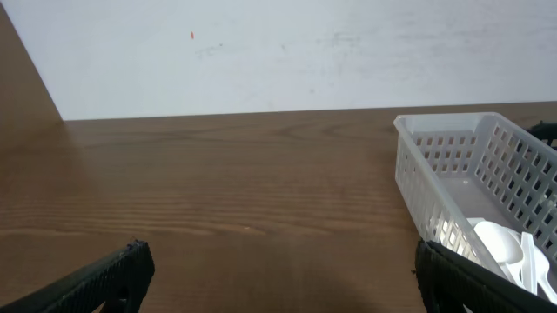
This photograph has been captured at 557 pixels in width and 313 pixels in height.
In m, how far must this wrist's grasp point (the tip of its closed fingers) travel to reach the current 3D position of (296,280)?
0.194

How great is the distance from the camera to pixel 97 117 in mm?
636

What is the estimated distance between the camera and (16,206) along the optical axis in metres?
0.390

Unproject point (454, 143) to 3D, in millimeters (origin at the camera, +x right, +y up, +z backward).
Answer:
(223, 17, -360)

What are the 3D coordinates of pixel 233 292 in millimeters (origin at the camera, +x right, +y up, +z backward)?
(-44, -126, -261)

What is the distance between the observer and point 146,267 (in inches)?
3.70

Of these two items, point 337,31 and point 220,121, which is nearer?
point 337,31

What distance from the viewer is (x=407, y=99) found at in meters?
0.589

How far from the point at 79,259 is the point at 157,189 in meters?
0.126

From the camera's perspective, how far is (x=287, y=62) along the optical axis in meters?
0.551

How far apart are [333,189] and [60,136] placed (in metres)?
0.568

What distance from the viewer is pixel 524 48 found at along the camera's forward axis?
53.1cm

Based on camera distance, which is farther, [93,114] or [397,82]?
[93,114]

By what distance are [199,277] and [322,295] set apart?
120 mm

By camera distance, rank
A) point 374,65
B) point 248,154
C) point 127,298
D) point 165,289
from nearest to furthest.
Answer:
point 127,298
point 165,289
point 248,154
point 374,65

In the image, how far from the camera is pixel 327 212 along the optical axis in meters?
0.344

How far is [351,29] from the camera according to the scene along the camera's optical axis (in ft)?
1.691

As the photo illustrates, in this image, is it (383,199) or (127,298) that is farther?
(383,199)

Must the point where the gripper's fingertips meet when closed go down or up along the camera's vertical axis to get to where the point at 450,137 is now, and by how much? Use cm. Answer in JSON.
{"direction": "up", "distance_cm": 5.8}

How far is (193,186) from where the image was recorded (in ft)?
1.328

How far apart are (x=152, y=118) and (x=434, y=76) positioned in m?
0.601

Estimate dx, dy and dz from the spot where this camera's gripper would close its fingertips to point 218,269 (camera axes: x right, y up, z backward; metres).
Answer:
(-0.062, -0.080, -0.188)

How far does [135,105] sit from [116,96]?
0.042 meters

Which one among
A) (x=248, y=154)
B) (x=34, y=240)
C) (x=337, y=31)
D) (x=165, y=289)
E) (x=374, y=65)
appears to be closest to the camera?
(x=165, y=289)

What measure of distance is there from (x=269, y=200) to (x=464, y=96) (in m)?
0.485

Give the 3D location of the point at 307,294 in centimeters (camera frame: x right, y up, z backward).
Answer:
(2.4, -12.5, -25.6)

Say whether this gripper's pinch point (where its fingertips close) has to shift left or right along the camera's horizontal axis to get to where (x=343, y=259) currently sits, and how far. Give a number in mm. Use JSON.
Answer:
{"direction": "right", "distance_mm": 64}
